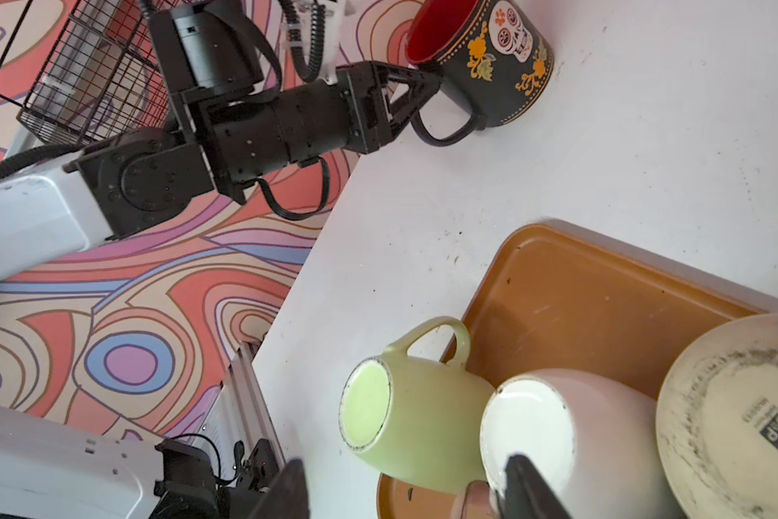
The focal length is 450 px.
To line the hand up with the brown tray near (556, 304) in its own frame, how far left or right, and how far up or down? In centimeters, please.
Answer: right 11.6, then down 11.8
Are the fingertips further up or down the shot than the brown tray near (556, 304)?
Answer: down
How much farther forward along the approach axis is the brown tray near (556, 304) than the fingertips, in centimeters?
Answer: 22.3
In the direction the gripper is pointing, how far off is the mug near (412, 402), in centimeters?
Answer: 15.7
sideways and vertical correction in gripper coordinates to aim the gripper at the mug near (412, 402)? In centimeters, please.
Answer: right 0.5, then down 14.5
